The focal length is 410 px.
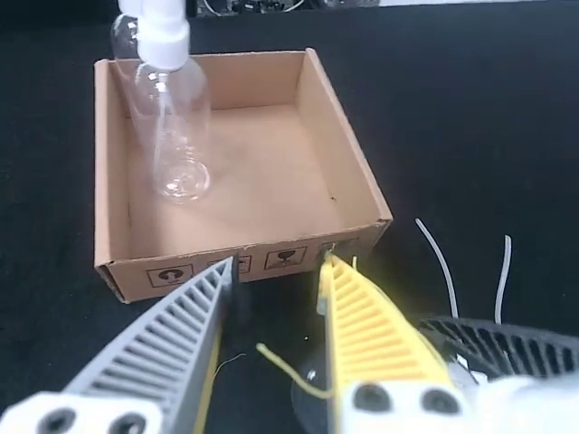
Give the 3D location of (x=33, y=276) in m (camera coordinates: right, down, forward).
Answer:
(-0.149, 0.039, 0.249)

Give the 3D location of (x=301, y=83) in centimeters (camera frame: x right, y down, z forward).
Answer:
(1.8, -10.7, 34.2)

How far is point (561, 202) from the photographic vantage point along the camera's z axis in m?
0.346

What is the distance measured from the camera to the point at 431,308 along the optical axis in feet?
0.893

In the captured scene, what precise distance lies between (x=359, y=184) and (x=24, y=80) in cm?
29.2

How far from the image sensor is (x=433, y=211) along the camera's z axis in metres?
0.322

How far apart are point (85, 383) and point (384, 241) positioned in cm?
24.6

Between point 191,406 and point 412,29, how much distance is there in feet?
1.646

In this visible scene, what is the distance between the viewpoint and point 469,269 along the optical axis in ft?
0.963

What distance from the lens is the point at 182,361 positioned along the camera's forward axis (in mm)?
90

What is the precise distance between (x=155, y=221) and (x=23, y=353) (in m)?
0.106

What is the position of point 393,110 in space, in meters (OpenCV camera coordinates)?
(0.107, -0.096, 0.388)

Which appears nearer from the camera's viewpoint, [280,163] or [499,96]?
[280,163]

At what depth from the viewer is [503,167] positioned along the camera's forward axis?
36.2 cm

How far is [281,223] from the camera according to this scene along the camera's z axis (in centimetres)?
29.4

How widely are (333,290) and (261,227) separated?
0.176 meters

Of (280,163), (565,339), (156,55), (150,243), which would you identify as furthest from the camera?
(280,163)

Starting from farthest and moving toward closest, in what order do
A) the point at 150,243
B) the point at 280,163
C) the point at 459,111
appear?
1. the point at 459,111
2. the point at 280,163
3. the point at 150,243

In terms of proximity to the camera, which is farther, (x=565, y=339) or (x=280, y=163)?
(x=280, y=163)

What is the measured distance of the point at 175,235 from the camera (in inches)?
10.87

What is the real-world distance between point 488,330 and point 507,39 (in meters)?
0.492

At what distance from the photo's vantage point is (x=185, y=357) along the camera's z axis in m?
0.092
